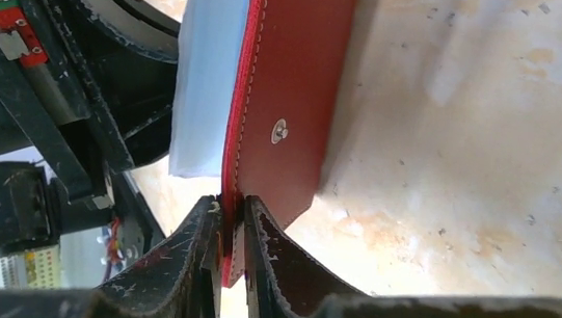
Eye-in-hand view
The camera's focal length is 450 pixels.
How far away from the viewer does the sleeves @ (208,78) sit in mm? A rough figure will do. Answer: Roughly 144 millimeters.
How far away from the viewer does the spot at pixel (121,7) sit in mm? A rough figure will do. Answer: Roughly 161 millimeters.
How far away from the viewer does the spot at pixel (104,229) sit in mm? A rough figure will do. Answer: Roughly 564 millimeters.
How far away from the viewer does the spot at pixel (360,193) sit in mm? A rough figure will do. Answer: Roughly 195 millimeters.
How far away from the viewer does the spot at pixel (267,38) sit in mm? A rough figure will do. Answer: Roughly 131 millimeters.
How far away from the viewer does the spot at pixel (485,276) sit in mm? A rough figure will do. Answer: Roughly 155 millimeters.
